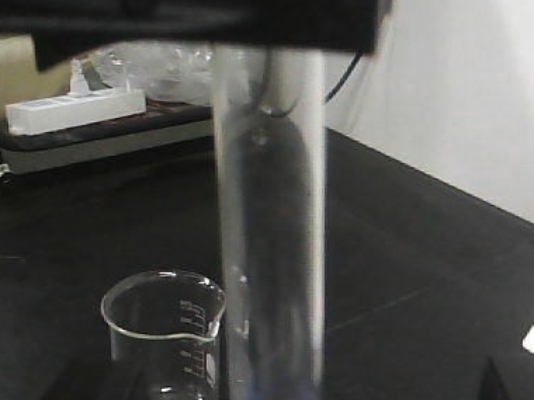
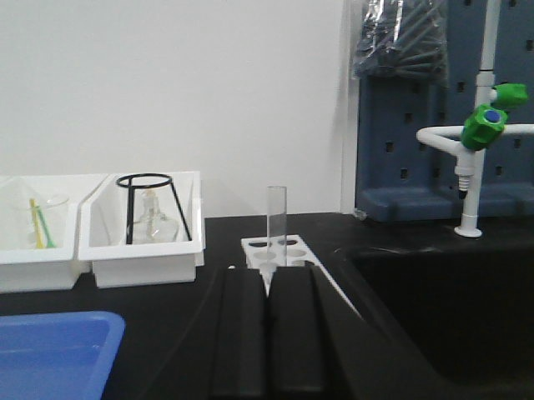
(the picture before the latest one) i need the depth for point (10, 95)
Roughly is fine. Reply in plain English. I'd estimate 777mm.
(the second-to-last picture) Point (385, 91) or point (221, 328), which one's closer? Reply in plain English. The closer one is point (221, 328).
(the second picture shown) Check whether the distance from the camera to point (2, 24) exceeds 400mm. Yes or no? Yes
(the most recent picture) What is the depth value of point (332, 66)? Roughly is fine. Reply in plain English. Somewhere near 799mm.
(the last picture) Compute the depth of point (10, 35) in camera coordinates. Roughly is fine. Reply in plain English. The camera is 704mm from point (10, 35).
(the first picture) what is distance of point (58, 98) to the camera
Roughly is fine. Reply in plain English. About 809mm.
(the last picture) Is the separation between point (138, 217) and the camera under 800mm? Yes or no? Yes
